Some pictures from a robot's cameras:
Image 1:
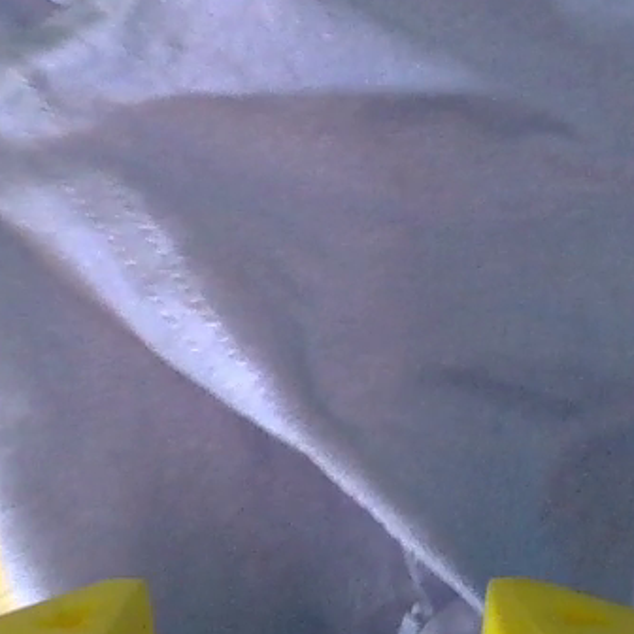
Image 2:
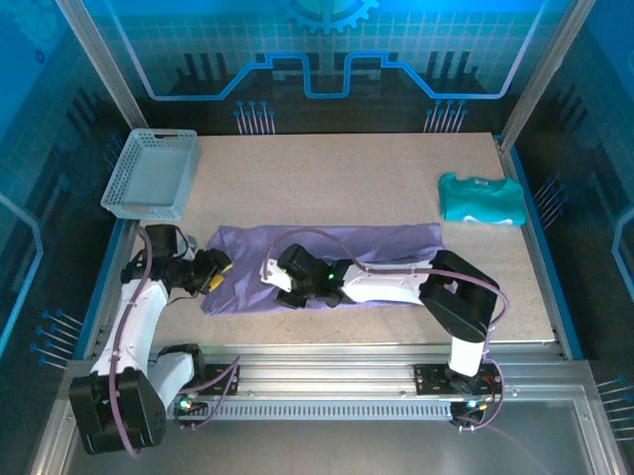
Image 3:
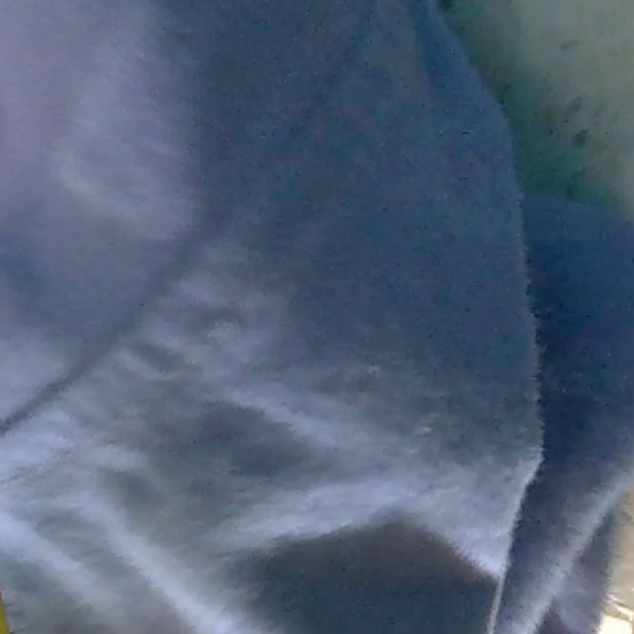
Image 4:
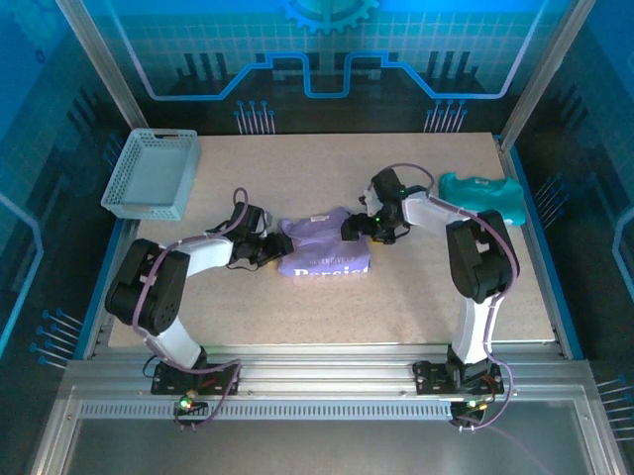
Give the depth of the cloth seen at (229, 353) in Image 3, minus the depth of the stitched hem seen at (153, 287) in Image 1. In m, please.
-0.053 meters
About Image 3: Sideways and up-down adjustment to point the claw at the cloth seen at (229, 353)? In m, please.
left: 0.011 meters, up: 0.032 meters
